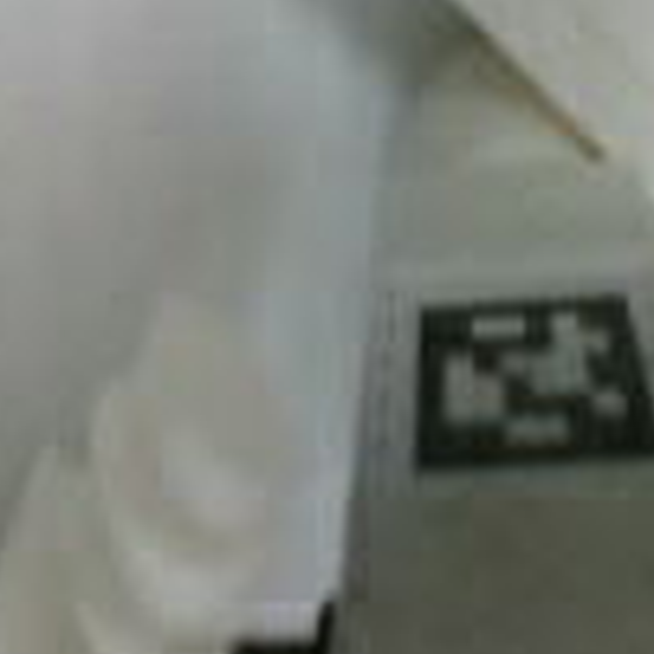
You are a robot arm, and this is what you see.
Is point (579, 242) or point (93, 553) the nearer one?
=> point (579, 242)
Is point (216, 592) or point (301, 592) the nearer one?
=> point (216, 592)
Quick one: depth of point (288, 411)?
=> about 161 mm
If you stretched a string from point (93, 553) straight to point (216, 592), how long would it be?
=> about 17 mm
Judge whether point (55, 586) lies more than 200 mm away from the camera. (yes/no)
=> no
Give me the range from the camera to point (158, 288).
=> about 161 mm
So how far is point (55, 586) from point (579, 242)?
=> about 84 mm
